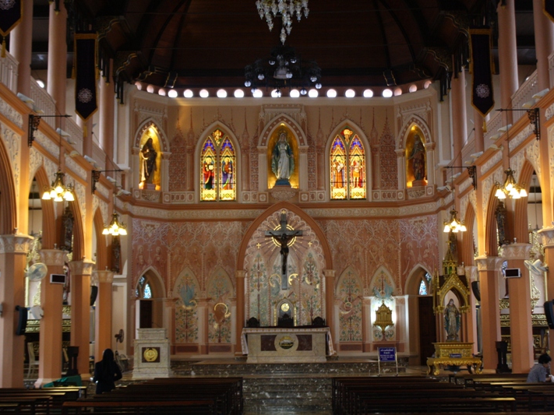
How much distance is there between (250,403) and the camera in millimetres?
21718

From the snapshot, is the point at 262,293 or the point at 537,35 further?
the point at 262,293

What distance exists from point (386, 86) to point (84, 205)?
47.2 feet

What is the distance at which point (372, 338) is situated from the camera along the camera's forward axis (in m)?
31.9

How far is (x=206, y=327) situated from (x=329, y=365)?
22.4ft

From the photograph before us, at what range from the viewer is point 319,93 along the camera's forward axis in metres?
33.9

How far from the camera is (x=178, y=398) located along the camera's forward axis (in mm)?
13304

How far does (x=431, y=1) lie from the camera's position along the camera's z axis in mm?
28784

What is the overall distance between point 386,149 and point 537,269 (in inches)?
559

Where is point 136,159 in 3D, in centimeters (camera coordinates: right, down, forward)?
(-550, -189, 3215)

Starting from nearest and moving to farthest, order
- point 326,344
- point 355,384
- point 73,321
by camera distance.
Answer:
point 355,384
point 73,321
point 326,344

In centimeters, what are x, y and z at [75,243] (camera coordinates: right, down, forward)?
(-612, 109, 2486)

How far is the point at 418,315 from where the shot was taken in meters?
31.6

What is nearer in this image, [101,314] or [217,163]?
[101,314]

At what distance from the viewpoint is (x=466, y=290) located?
84.3ft

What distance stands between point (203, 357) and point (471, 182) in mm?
12423

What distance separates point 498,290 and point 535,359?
6147mm

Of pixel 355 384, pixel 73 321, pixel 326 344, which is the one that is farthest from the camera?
pixel 326 344

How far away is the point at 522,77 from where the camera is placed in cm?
3102

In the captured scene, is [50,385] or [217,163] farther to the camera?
[217,163]

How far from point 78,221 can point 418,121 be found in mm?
14563

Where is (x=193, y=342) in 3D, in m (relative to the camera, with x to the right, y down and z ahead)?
(-3.26, 5.27, 32.09)

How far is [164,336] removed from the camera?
82.6 feet
